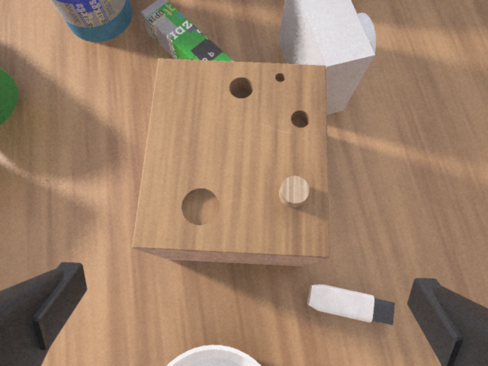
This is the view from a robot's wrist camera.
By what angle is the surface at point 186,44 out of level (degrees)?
around 0°
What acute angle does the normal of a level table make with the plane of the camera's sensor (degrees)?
around 74°
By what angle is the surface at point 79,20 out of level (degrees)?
around 90°
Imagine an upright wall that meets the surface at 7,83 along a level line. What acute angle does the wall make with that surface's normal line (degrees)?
around 90°
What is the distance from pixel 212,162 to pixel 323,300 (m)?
around 0.10 m
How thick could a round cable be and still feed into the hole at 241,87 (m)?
around 0.01 m
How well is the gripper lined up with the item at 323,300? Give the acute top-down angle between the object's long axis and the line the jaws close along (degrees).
around 10°
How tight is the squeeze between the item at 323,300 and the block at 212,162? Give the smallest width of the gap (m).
around 0.01 m
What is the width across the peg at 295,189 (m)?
around 0.01 m
